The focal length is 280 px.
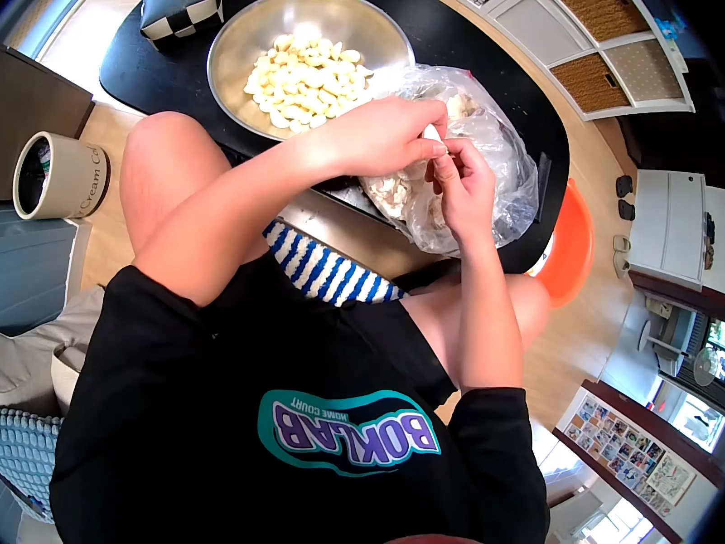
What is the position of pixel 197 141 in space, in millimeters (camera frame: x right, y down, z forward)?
(-178, -147, 243)

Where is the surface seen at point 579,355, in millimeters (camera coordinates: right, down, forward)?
(1363, 497, 1284)

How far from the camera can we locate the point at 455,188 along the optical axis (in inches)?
10.67

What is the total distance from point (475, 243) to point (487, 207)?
42mm

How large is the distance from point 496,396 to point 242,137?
494 millimetres

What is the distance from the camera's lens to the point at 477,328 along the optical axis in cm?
32.3

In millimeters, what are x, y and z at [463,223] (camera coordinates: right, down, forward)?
(110, -53, 285)

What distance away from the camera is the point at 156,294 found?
185 millimetres

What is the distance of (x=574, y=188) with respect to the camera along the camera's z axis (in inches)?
24.78

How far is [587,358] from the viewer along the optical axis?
1.338 m

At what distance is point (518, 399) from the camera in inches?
12.28

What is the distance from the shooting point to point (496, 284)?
12.25 inches

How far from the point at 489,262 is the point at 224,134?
0.383 metres

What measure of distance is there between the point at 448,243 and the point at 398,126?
0.205 metres

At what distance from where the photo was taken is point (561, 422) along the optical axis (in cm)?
136.3

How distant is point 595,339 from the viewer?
135.1 centimetres

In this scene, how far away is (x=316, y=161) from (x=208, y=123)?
242mm

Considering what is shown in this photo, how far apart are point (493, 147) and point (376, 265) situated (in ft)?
1.936
